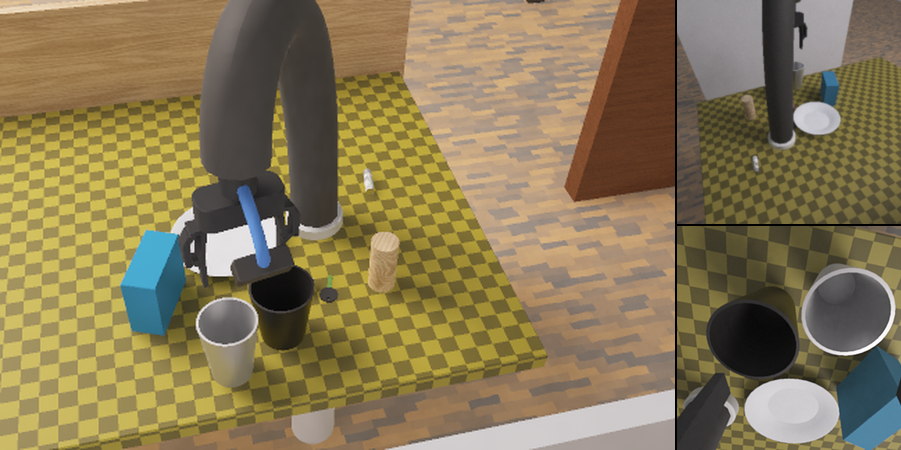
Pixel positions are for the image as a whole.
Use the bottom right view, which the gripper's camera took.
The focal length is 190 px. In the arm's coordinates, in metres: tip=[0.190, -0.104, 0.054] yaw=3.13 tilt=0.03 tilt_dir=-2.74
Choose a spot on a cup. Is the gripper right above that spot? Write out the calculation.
Cup: pixel (847, 310)
Going straight down, the gripper lands at: (814, 306)
Error right in the picture ≈ 0.041 m
Error up in the picture ≈ -0.015 m
Picture right, in the arm's axes = (cos(yaw), sin(yaw)) = (cos(3.13), sin(3.13)) = (-1.000, 0.012)
Picture up, in the arm's axes = (-sin(yaw), cos(yaw)) = (-0.012, -1.000)
Move = error right · picture right + error up · picture up = 0.041 · (-1.000, 0.012) + (-0.015) · (-0.012, -1.000) = (-0.041, 0.015) m
Target = tip + move = (0.190, -0.104) + (-0.041, 0.015) = (0.149, -0.089) m
Distance to move = √((-0.041)² + 0.015²) = 0.044 m
Lined up (within 0.02 m)? 0.044 ≥ 0.02, so no
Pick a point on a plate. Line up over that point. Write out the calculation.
Plate: pixel (791, 411)
Going straight down, the gripper lands at: (814, 306)
Error right in the picture ≈ -0.046 m
Error up in the picture ≈ -0.227 m
Picture right, in the arm's axes = (cos(yaw), sin(yaw)) = (cos(3.13), sin(3.13)) = (-1.000, 0.012)
Picture up, in the arm's axes = (-sin(yaw), cos(yaw)) = (-0.012, -1.000)
Move = error right · picture right + error up · picture up = -0.046 · (-1.000, 0.012) + (-0.227) · (-0.012, -1.000) = (0.049, 0.226) m
Target = tip + move = (0.190, -0.104) + (0.049, 0.226) = (0.239, 0.122) m
Distance to move = √(0.049² + 0.226²) = 0.231 m
Already lined up (within 0.02 m)? 0.231 ≥ 0.02, so no
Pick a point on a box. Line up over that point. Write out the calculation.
Box: pixel (871, 401)
Going straight down, the gripper lands at: (814, 306)
Error right in the picture ≈ 0.071 m
Error up in the picture ≈ -0.118 m
Picture right, in the arm's axes = (cos(yaw), sin(yaw)) = (cos(3.13), sin(3.13)) = (-1.000, 0.012)
Picture up, in the arm's axes = (-sin(yaw), cos(yaw)) = (-0.012, -1.000)
Move = error right · picture right + error up · picture up = 0.071 · (-1.000, 0.012) + (-0.118) · (-0.012, -1.000) = (-0.070, 0.119) m
Target = tip + move = (0.190, -0.104) + (-0.070, 0.119) = (0.120, 0.015) m
Distance to move = √((-0.070)² + 0.119²) = 0.138 m
Already lined up (within 0.02 m)? 0.138 ≥ 0.02, so no
